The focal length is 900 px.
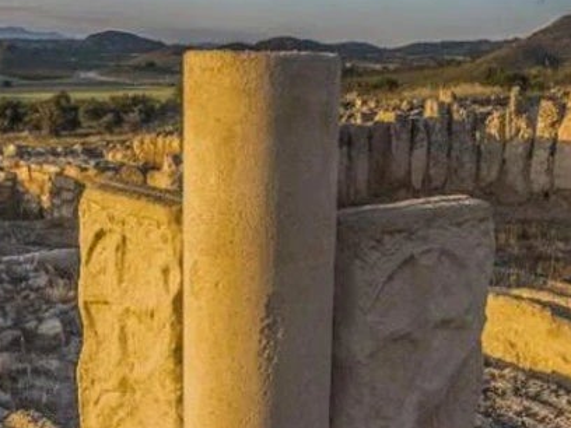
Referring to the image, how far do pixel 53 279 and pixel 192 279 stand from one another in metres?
6.68

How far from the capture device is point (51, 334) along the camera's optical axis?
788 cm

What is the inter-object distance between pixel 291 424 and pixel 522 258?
9369mm

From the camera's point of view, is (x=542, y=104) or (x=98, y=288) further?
(x=542, y=104)

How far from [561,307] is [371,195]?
20.8ft

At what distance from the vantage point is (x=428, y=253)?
10.3 ft

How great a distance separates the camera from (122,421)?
3.38 metres

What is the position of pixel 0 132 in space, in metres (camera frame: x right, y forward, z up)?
(-9.49, 29.73, 2.73)

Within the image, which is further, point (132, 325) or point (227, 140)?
point (132, 325)

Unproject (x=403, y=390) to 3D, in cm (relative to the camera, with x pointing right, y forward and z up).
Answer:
(41, 317, -61)

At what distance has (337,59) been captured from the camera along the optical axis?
283cm

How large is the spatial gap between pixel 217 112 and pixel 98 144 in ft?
67.7

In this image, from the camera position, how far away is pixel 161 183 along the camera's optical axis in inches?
514

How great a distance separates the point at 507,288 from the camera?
9.05 metres

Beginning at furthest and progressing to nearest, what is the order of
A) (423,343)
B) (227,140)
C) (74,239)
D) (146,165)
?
(146,165) > (74,239) > (423,343) > (227,140)

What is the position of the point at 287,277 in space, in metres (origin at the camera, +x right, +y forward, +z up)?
(0.01, 2.75, -0.19)

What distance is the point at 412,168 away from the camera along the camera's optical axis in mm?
14803

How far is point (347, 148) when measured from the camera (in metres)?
14.1

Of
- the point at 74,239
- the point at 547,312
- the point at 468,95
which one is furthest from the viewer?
the point at 468,95

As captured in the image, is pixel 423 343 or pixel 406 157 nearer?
pixel 423 343

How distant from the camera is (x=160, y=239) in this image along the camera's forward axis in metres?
3.03

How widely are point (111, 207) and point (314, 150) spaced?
903mm

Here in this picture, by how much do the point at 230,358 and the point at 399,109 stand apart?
18039 mm
